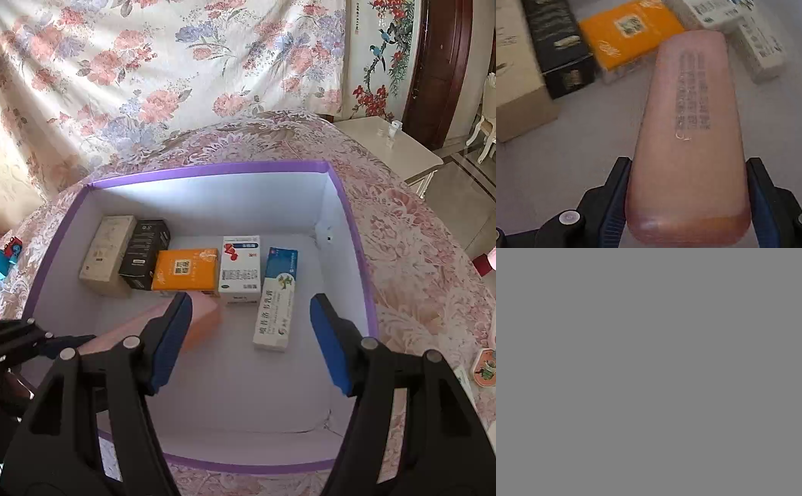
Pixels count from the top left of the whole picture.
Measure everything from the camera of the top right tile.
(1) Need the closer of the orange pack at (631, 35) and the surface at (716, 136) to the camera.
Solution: The surface at (716, 136).
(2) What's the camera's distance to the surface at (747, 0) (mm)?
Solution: 236 mm.
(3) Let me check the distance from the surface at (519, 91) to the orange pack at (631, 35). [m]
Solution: 0.094 m.
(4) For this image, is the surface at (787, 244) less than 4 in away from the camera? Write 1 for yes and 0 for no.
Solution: 1
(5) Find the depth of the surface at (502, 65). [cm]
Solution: 16.4 cm.
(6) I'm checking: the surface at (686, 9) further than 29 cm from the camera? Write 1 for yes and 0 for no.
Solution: 0
